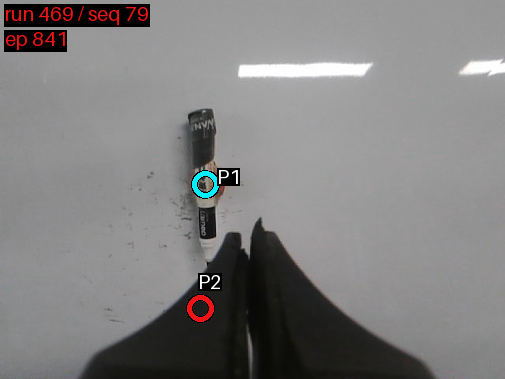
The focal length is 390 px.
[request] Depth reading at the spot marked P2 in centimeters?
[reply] 7.7 cm, roughly.
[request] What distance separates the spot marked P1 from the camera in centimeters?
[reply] 31.4 cm or so.
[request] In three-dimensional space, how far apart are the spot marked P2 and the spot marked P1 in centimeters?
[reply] Close to 23.9 cm.
